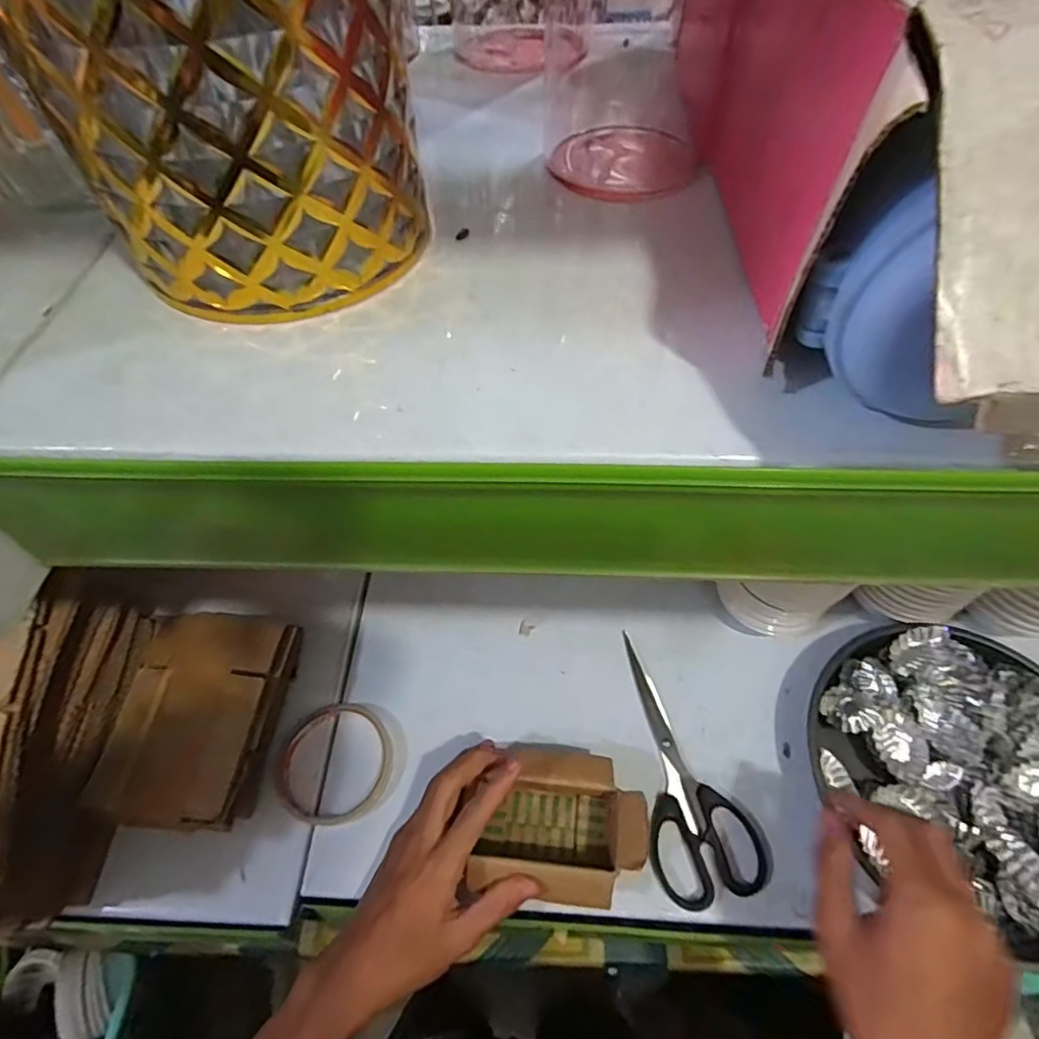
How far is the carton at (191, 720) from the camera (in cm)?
43.1
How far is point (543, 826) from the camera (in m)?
0.351
